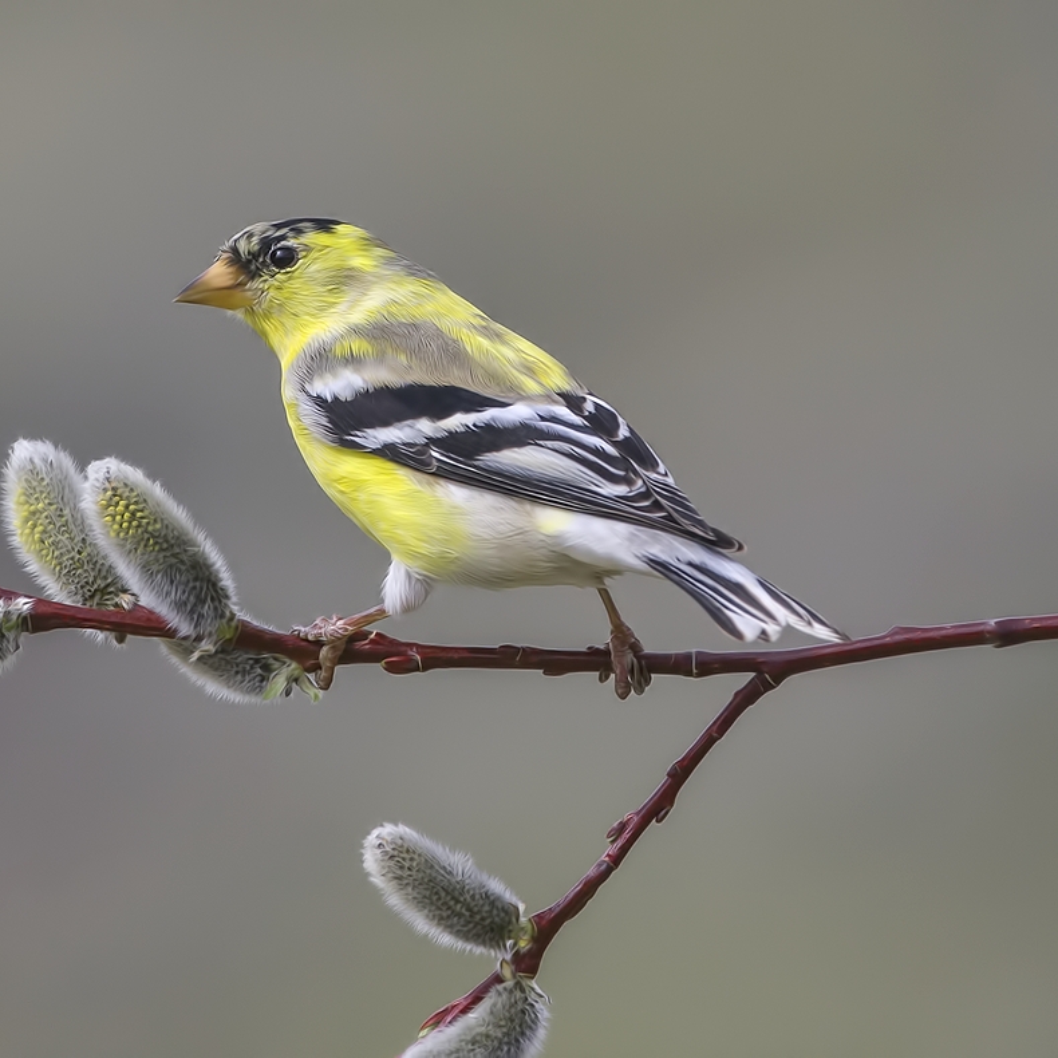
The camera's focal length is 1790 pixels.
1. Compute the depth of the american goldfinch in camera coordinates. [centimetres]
30.5
